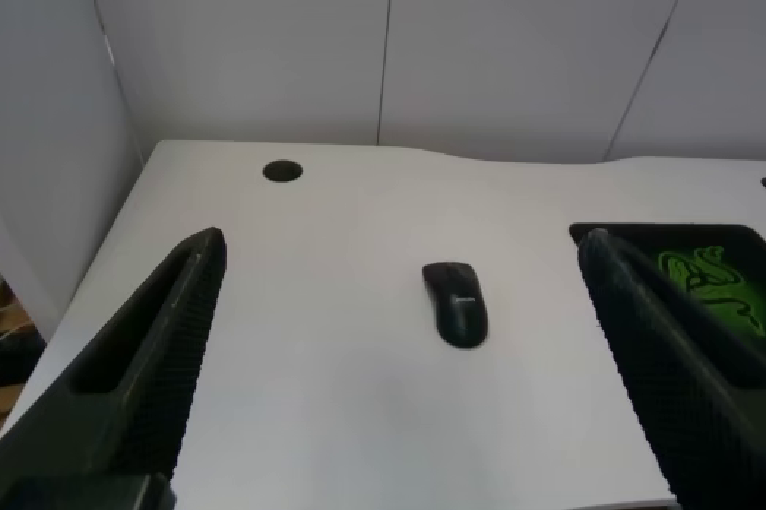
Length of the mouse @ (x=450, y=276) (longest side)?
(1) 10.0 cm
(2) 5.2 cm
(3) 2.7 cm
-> 1
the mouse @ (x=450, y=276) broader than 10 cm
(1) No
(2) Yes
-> 1
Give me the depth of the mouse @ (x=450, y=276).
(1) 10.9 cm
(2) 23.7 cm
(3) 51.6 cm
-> 3
